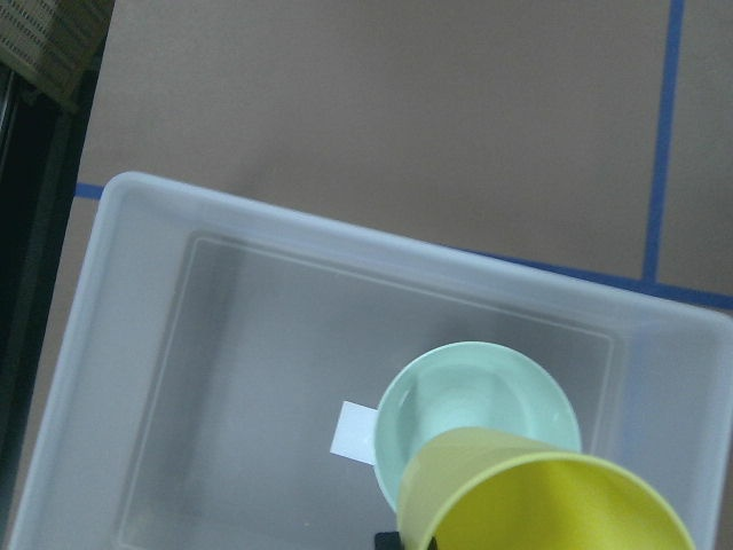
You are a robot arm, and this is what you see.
Say the depth of pixel column 655, row 512. Answer in millimetres. A rough figure will do.
Answer: about 179mm
Estimate how far from the lens pixel column 108, row 453 is. Answer in millimetres. A rough figure will do.
Answer: about 321mm
Tell me the distance from the camera to pixel column 286, row 250. Answer in millimetres. A rough figure will do.
Answer: about 354mm
